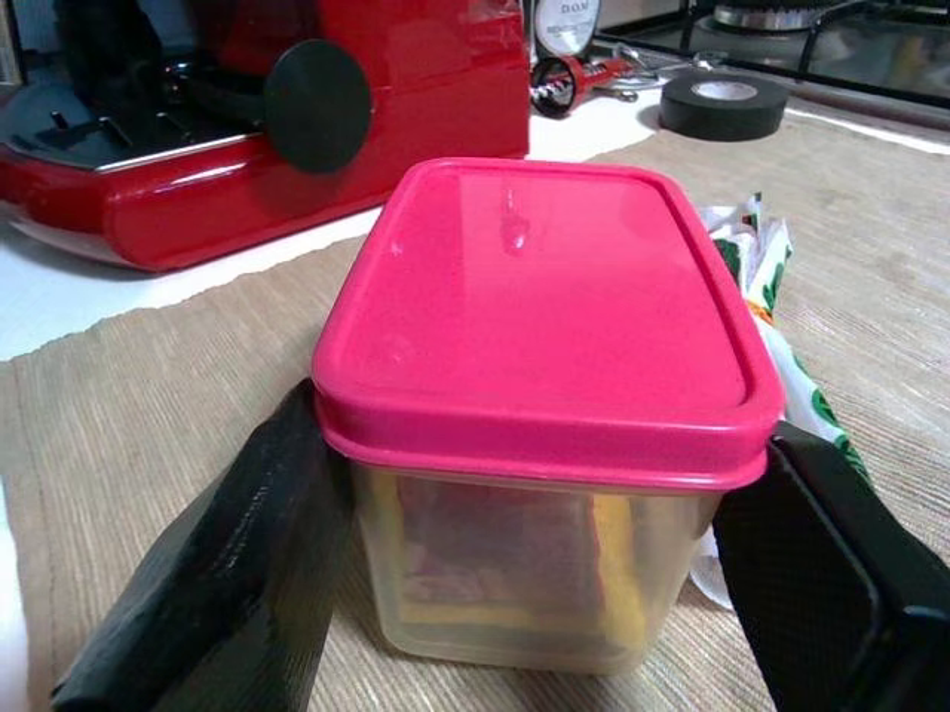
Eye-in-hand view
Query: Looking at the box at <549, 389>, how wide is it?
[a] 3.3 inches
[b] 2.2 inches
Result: [b]
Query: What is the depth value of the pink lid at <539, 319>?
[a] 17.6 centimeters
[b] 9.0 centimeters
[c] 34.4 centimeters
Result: [b]
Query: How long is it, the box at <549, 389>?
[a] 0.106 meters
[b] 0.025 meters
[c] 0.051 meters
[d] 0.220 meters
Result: [a]
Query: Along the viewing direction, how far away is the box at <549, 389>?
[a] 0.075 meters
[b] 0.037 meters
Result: [a]
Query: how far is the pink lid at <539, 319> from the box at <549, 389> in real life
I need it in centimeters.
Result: 1.8 centimeters
